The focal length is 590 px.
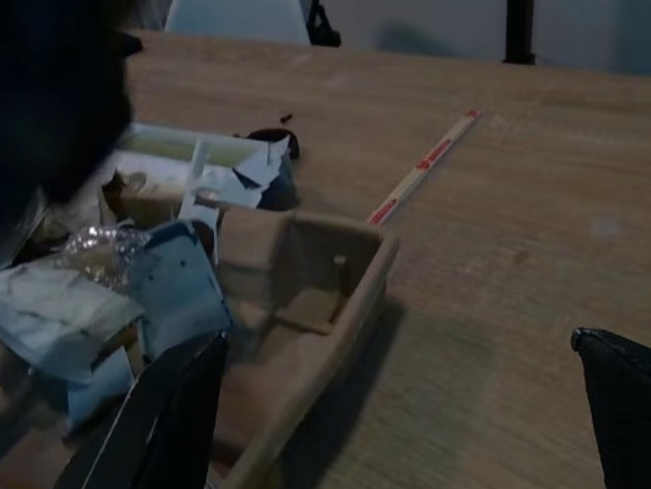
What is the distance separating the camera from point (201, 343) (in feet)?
0.333

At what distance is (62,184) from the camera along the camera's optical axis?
0.183 metres

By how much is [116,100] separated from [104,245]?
0.175 meters

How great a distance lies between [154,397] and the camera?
84mm

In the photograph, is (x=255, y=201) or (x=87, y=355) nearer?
(x=87, y=355)

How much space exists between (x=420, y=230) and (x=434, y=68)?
0.928 ft

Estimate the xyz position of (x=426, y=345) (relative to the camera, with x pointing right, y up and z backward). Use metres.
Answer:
(0.051, -0.052, -0.301)

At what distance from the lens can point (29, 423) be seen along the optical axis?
0.292 meters

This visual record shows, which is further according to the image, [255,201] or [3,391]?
[255,201]

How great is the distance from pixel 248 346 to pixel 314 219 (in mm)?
76

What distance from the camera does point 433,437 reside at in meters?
0.256

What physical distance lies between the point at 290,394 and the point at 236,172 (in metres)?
0.208

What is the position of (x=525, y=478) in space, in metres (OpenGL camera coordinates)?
(0.081, -0.095, -0.233)

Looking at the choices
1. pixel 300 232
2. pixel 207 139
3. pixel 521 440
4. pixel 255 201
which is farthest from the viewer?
pixel 207 139

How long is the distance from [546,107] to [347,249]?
0.906 feet

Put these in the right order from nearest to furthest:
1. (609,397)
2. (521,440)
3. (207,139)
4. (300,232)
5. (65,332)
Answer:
(609,397) < (521,440) < (65,332) < (300,232) < (207,139)

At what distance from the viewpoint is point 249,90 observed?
0.644m

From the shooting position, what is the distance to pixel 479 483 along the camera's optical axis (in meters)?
0.234

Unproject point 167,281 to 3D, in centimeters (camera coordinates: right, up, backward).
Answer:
(-8.8, -2.1, -32.8)

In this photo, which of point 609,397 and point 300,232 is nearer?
point 609,397

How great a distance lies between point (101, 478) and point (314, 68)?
63.4 cm

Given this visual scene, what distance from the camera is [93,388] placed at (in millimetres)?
285

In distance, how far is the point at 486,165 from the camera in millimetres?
435
